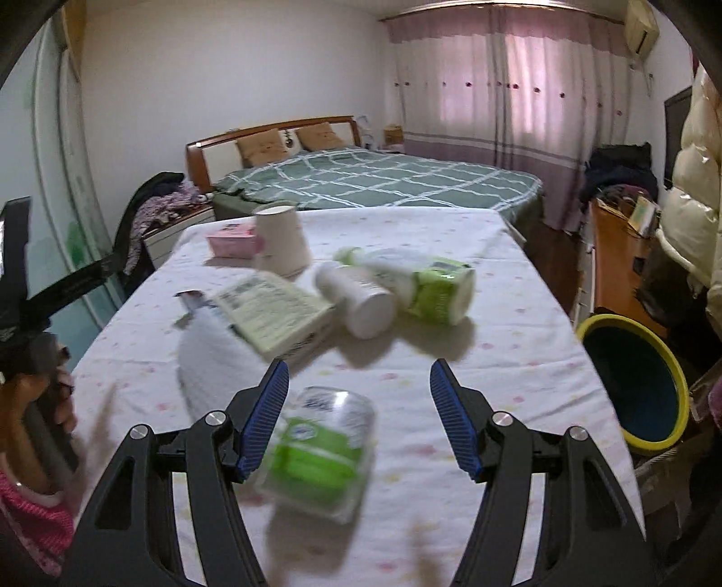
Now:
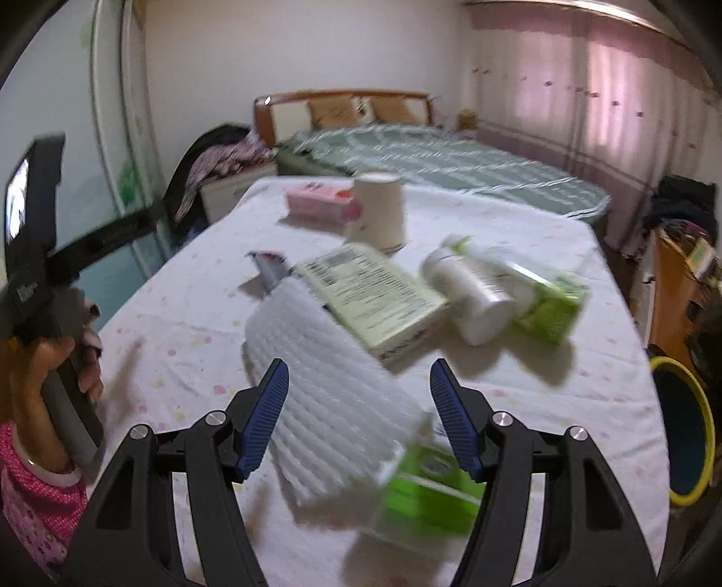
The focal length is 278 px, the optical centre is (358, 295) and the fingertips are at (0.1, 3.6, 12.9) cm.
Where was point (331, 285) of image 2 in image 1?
[237, 308]
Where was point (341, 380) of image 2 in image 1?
[240, 380]
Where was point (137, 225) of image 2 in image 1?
[91, 278]
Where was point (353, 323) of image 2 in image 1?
[251, 335]
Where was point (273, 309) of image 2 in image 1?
[193, 335]
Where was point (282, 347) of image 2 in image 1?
[202, 363]
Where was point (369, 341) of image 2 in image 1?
[263, 347]
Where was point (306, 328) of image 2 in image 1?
[213, 343]
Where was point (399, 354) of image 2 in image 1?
[297, 356]
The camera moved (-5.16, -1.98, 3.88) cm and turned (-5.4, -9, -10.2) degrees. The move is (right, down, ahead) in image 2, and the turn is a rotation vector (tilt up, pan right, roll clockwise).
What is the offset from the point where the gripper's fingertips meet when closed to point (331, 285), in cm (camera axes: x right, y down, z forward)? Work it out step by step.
In image 1: (237, 308)
Lens distortion: too large to triangulate
Depth ≈ 22.0 cm
Right of the camera = (x − centre x) × depth / focal length = (331 − 358) × 22.0 / 278 = -2.1 cm
Down from the camera = (y − centre y) × depth / focal length = (285 − 295) × 22.0 / 278 = -0.8 cm
Offset = (right, down, depth) − fingertips = (-2.1, -0.8, 22.0) − (0.1, 3.6, 12.9) = (-2.2, -4.4, 9.1) cm
Between the fingers? no
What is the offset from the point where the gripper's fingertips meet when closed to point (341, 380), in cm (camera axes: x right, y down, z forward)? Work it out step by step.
In image 1: (240, 380)
Lens distortion: too large to triangulate
Depth ≈ 14.1 cm
Right of the camera = (x − centre x) × depth / focal length = (341 − 358) × 14.1 / 278 = -0.9 cm
Down from the camera = (y − centre y) × depth / focal length = (380 − 295) × 14.1 / 278 = 4.3 cm
Offset = (right, down, depth) − fingertips = (-0.9, 4.3, 14.1) − (0.1, 3.6, 12.9) = (-1.0, 0.7, 1.2) cm
Between the fingers? maybe
